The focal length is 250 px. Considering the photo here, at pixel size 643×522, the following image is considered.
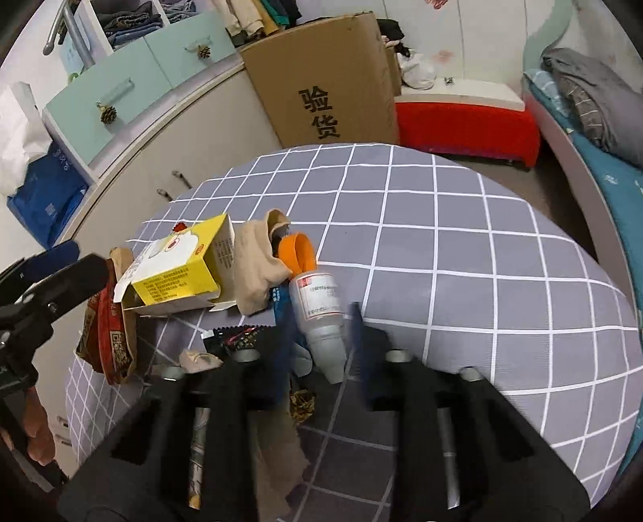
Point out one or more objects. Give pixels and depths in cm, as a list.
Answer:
- white bottle [320,313]: 11.9 cm
- checked tablecloth [462,257]: 13.4 cm

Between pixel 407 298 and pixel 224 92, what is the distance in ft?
2.83

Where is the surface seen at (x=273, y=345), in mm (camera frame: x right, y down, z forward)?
(-18, 36, 84)

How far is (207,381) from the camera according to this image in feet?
0.22

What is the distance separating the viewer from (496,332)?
10.2 cm

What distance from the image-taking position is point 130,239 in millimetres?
284

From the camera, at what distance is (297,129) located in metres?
0.89

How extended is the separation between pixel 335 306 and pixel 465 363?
0.07 meters

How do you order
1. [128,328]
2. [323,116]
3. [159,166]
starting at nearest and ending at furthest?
[128,328] < [159,166] < [323,116]

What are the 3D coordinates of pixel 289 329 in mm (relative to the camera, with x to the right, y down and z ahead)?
(-14, 33, 96)

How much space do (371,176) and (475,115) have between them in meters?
1.11

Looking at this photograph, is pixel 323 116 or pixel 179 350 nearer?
pixel 179 350

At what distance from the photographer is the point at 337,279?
0.15 m

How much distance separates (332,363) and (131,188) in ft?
2.05

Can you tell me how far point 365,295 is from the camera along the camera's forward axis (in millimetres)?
141

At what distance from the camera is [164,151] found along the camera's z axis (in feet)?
1.74

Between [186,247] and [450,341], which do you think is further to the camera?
[186,247]

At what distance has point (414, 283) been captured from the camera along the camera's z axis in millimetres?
135
